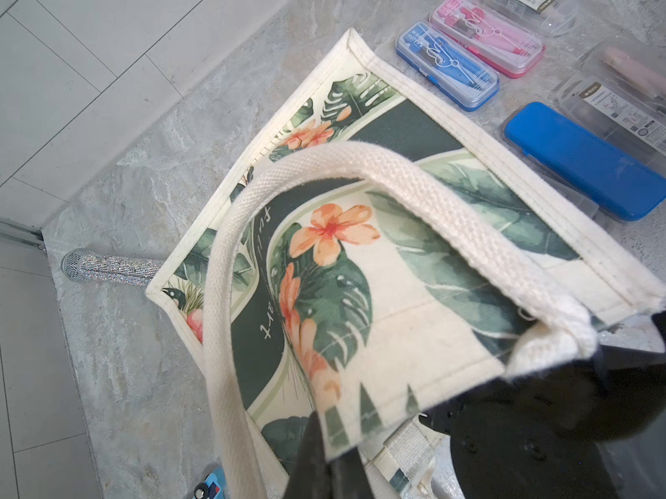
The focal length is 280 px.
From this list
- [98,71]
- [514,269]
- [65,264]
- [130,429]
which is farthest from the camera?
[98,71]

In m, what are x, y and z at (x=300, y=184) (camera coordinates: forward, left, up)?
(0.119, 0.014, 0.025)

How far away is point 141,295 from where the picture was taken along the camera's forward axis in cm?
41.0

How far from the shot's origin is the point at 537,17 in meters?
0.367

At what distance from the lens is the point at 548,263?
0.088 metres

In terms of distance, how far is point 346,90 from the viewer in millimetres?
175

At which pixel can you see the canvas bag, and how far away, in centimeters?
[330,302], 8.6 centimeters

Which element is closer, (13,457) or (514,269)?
(514,269)

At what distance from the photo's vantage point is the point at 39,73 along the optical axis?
0.406 m

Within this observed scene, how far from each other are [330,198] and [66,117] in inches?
22.93

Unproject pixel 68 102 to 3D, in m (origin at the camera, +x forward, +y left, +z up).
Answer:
(0.445, 0.418, 0.218)

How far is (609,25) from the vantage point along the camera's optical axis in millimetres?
349

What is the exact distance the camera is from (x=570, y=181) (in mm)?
310

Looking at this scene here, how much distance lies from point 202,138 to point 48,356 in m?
0.407

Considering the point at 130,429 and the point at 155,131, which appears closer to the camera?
the point at 130,429

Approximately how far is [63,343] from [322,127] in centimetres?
56.5

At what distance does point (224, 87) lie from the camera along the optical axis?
48.5 cm

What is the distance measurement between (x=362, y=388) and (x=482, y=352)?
3.1cm
